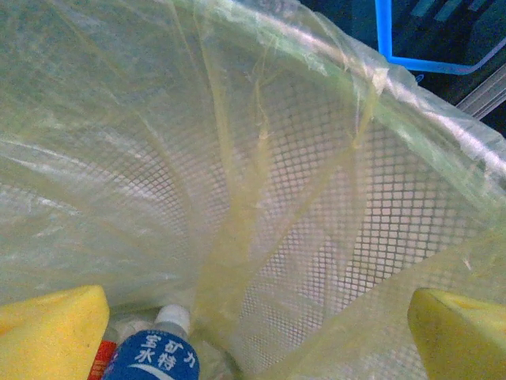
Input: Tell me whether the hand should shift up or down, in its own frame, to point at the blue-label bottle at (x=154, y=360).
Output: Down
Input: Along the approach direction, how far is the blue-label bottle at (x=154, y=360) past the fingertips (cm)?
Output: 6.2 cm
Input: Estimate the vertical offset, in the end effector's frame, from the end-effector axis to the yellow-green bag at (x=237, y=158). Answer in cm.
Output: Up: 2.5 cm
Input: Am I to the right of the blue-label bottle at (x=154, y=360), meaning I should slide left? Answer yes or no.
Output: Yes
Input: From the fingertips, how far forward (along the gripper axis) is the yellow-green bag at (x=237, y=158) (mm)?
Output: 56 mm
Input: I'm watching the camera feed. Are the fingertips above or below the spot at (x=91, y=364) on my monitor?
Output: Above
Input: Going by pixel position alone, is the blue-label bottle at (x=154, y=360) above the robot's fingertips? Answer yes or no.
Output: No
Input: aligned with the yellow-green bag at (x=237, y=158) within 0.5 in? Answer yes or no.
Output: No
